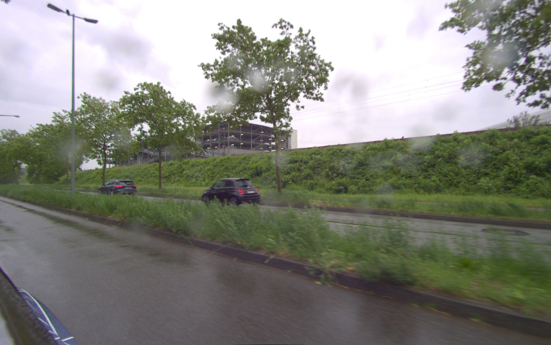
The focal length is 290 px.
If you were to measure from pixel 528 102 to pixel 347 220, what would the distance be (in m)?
8.61

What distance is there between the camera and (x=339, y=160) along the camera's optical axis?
33411 mm

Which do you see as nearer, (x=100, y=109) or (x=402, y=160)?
(x=402, y=160)

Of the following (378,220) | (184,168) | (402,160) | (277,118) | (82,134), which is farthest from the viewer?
(184,168)

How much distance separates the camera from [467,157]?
926 inches

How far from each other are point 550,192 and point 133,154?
39506 mm

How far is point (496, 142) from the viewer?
24.5 m

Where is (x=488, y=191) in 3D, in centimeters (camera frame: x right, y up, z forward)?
(1501, -134, 1980)

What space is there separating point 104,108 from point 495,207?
40.3 metres

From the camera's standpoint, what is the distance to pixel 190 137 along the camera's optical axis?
2902 cm

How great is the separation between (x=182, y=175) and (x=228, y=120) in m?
37.8

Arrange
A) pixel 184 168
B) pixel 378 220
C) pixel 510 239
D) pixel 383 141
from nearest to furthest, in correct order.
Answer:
pixel 510 239 → pixel 378 220 → pixel 383 141 → pixel 184 168

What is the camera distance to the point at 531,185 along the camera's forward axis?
18915mm

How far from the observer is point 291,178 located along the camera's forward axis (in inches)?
1279

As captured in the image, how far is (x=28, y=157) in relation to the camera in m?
58.2

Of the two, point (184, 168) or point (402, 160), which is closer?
point (402, 160)

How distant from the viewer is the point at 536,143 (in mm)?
22209

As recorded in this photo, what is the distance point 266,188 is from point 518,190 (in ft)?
58.2

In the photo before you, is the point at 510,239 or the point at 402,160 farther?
the point at 402,160

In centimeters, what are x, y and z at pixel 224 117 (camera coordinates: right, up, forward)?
(-283, 316, 1724)

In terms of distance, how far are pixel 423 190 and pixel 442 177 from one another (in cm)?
196

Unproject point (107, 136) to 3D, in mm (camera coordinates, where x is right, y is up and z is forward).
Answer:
(-21280, 4413, 37185)

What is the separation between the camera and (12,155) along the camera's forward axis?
54.0m
